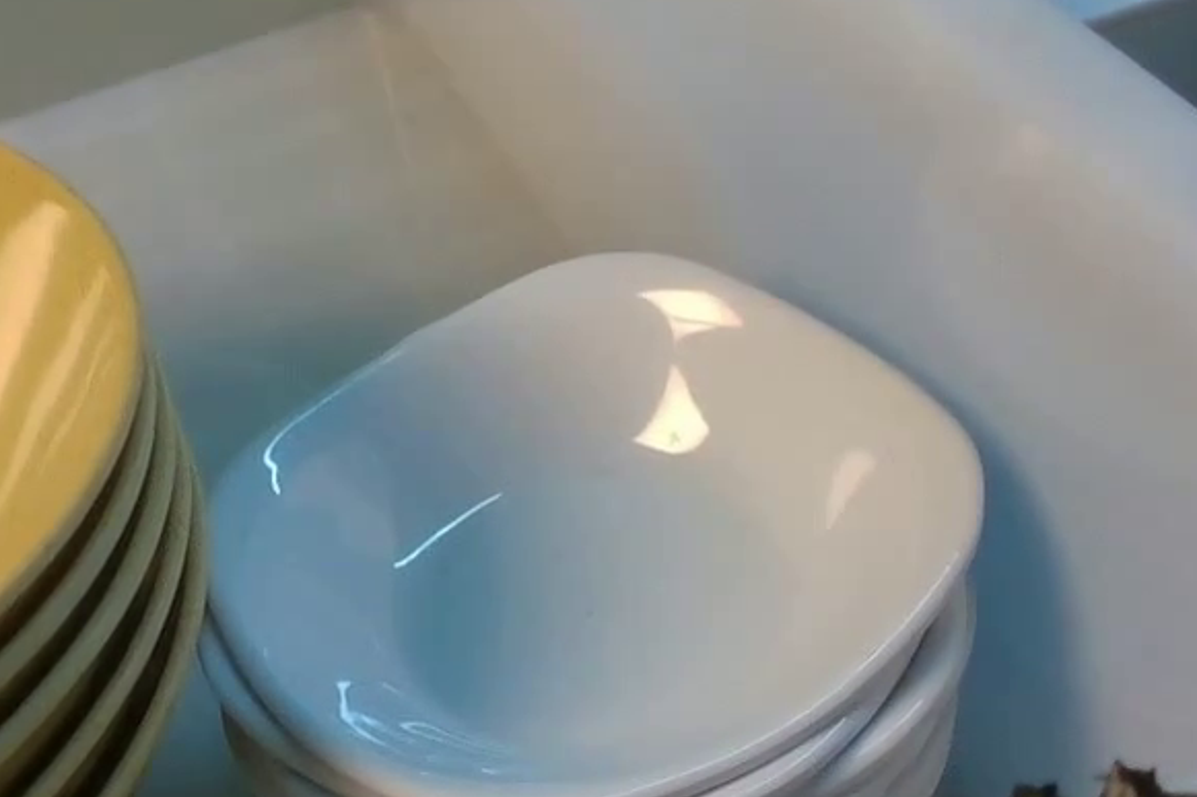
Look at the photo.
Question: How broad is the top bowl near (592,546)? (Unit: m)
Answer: 0.124 meters, roughly.

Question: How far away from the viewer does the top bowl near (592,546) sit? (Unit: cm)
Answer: About 34.7 centimeters from the camera.

